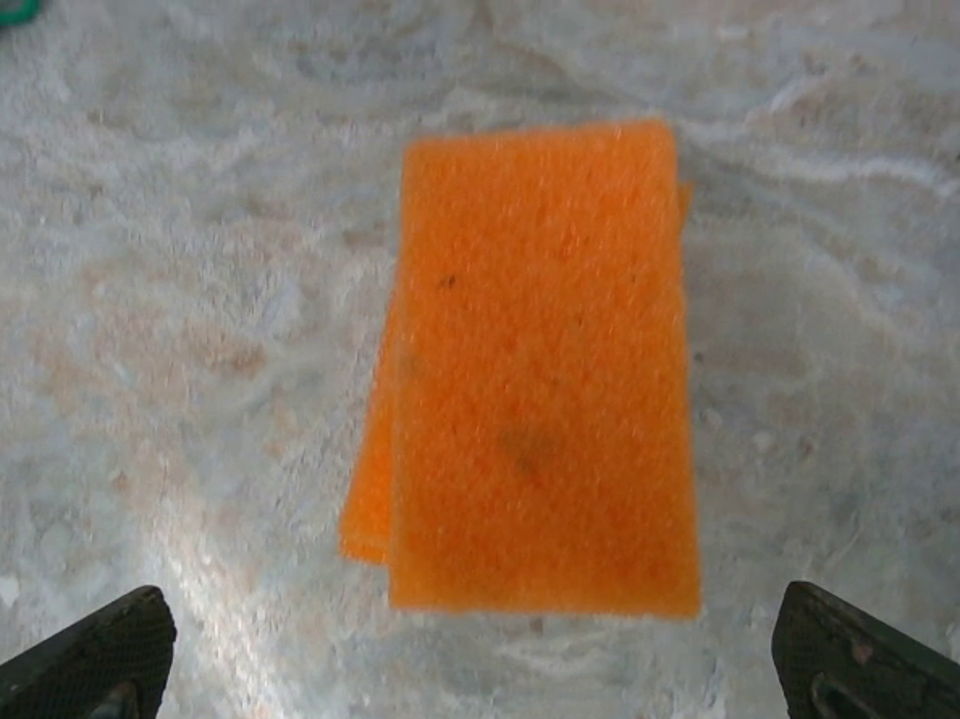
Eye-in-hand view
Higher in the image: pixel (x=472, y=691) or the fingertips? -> the fingertips
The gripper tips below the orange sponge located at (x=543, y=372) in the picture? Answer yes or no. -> yes
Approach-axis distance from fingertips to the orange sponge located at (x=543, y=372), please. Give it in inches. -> 2.4
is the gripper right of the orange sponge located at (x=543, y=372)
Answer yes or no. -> no
